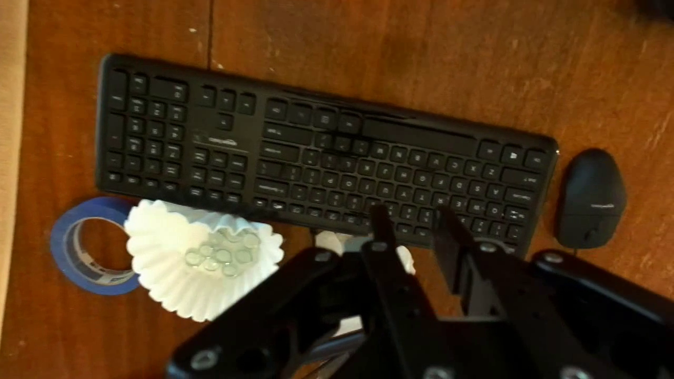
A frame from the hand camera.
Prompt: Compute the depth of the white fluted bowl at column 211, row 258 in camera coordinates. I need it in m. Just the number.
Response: 0.435

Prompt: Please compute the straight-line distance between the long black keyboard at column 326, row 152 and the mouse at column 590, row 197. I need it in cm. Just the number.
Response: 26.5

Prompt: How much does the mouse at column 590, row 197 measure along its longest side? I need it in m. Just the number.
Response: 0.104

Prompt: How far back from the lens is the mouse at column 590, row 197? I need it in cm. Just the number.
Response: 38.2

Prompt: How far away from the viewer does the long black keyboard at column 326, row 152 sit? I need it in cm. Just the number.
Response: 38.1

